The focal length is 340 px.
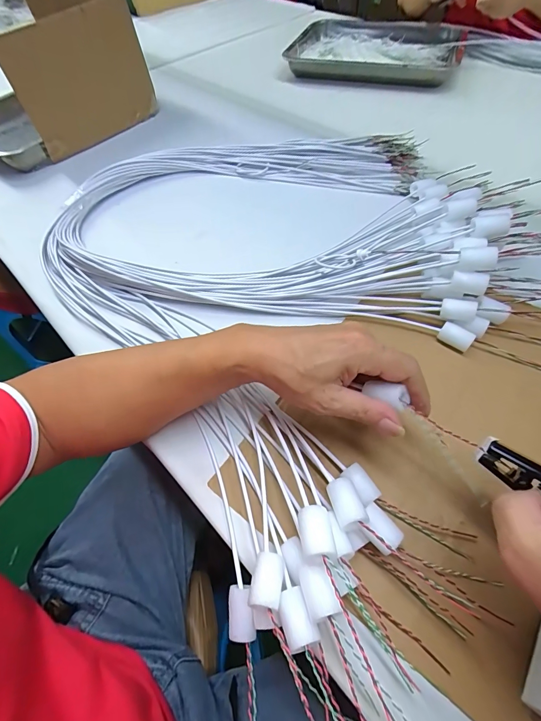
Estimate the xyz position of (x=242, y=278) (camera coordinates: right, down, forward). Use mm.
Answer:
(-36, -105, 438)

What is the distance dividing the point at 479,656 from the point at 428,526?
0.082 metres

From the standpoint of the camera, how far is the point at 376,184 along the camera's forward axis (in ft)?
1.819

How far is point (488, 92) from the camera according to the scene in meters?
0.839

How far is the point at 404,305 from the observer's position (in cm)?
39.3

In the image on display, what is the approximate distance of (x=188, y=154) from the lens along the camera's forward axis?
1.944 ft

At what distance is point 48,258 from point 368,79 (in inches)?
31.18

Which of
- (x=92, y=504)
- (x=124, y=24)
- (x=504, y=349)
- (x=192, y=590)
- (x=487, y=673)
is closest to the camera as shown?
(x=487, y=673)

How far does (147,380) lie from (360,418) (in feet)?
0.575

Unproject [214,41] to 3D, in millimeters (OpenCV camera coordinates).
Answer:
(-162, -923, 996)

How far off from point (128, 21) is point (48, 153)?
0.265 meters

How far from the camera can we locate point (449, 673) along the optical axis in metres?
0.232

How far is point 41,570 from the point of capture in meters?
0.415

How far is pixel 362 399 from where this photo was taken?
0.855 ft

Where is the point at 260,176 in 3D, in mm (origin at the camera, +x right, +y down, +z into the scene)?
(-17, -313, 584)

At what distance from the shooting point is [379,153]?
1.889 feet

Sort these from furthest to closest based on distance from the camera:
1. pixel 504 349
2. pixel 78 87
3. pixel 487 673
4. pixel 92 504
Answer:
pixel 78 87 > pixel 92 504 > pixel 504 349 > pixel 487 673

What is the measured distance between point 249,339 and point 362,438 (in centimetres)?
14.7

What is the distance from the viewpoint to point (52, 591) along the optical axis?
15.59 inches

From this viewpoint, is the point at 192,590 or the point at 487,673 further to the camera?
the point at 192,590

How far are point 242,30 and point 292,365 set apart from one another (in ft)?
4.170

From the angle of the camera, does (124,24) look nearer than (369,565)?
No

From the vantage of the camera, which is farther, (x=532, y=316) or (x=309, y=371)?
(x=532, y=316)
